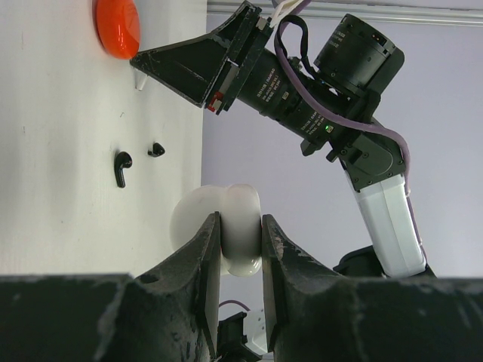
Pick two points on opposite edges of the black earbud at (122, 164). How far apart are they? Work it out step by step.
Real size ≈ 3.2 cm
Edge pixels: (120, 187), (124, 152)
Apparent size = sqrt((124 - 120)^2 + (187 - 152)^2) = 35 px
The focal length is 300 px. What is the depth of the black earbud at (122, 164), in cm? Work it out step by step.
Depth = focal length * real size / apparent size = 300 * 3.2 / 35 = 27.4 cm
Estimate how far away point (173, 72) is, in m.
0.278
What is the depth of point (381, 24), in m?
0.788
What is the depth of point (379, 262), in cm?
44.1
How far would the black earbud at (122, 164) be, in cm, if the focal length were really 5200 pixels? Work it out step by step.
Depth = focal length * real size / apparent size = 5200 * 3.2 / 35 = 475.4 cm
